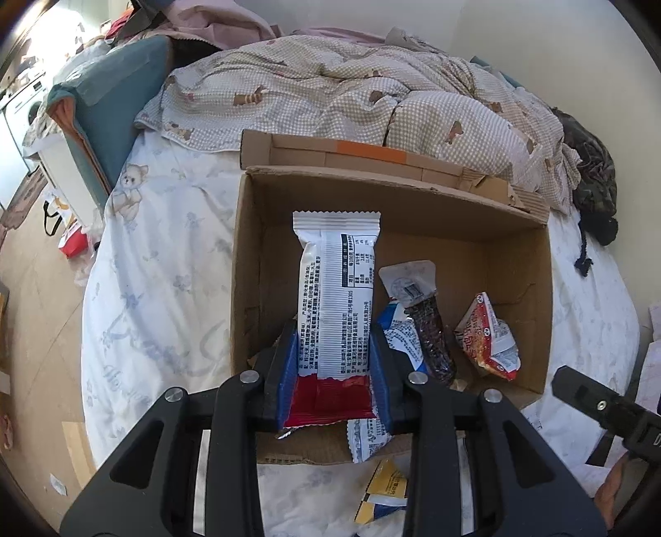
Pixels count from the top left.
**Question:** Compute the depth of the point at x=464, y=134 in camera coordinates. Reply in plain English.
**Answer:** Looks like 0.344 m.

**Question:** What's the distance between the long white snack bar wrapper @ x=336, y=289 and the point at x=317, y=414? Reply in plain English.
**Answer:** That's roughly 0.058 m.

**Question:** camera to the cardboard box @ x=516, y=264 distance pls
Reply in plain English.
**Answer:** The cardboard box @ x=516, y=264 sits about 0.231 m away.

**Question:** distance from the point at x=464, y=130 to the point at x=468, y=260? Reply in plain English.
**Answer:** About 0.239 m.

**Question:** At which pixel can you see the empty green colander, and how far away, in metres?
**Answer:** I can't see the empty green colander here.

